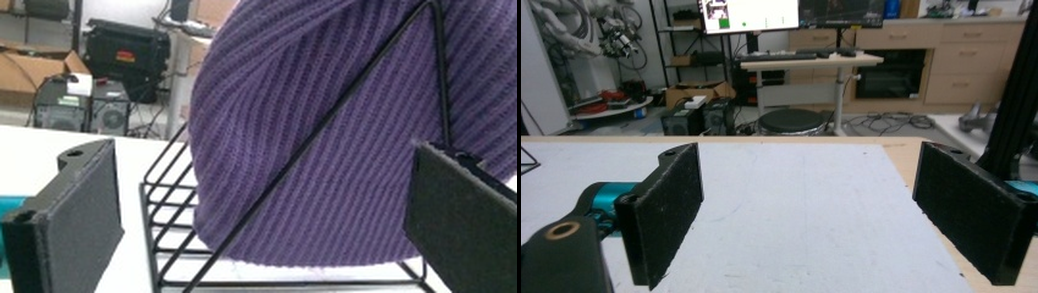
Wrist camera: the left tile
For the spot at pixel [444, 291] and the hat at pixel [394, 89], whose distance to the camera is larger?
The spot at pixel [444, 291].
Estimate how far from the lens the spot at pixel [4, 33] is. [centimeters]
Approx. 280.4 centimeters.
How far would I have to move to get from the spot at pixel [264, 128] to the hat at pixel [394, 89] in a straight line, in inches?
Approx. 2.6 inches.
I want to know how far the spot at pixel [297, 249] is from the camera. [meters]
Approx. 0.237 meters.
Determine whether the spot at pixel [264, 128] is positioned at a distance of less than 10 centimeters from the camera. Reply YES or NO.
NO.
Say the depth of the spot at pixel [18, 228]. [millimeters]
Approx. 65 millimeters.
